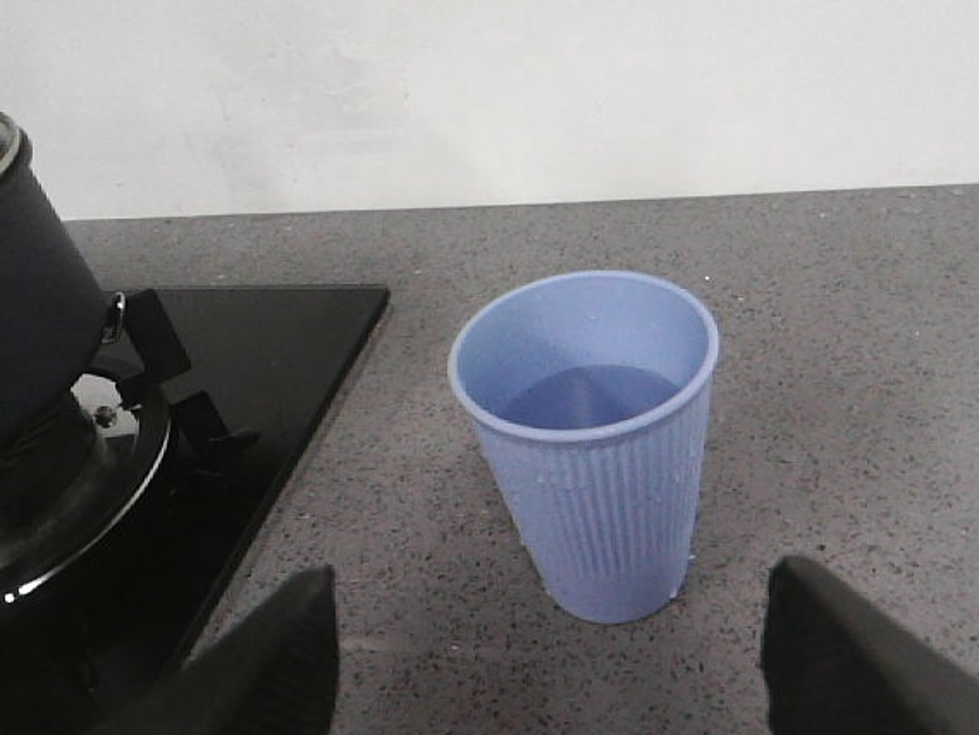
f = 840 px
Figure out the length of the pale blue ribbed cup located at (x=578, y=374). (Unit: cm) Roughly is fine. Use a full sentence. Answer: The true length of the pale blue ribbed cup located at (x=578, y=374), not its pixel size, is 12 centimeters.
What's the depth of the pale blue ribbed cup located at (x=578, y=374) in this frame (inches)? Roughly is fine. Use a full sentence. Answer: Relative to the camera, the pale blue ribbed cup located at (x=578, y=374) sits at a depth of 12 inches.
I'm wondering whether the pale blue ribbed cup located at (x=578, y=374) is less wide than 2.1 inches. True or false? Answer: False.
